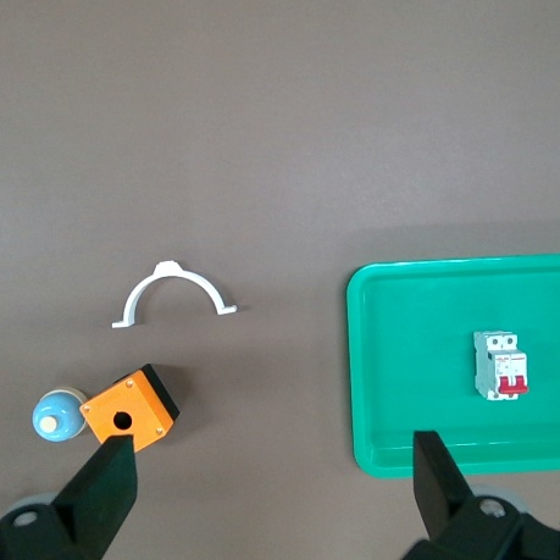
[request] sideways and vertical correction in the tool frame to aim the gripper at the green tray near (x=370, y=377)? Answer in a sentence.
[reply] Go 96mm to the right and 124mm down.
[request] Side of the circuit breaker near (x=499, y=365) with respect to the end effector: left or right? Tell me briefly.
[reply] From what I can see, right.
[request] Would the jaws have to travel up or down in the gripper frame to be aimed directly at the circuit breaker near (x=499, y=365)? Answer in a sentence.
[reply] It's down.
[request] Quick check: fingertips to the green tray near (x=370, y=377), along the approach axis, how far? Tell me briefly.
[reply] About 414mm.
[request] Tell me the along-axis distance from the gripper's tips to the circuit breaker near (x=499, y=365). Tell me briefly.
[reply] Around 345mm to go.
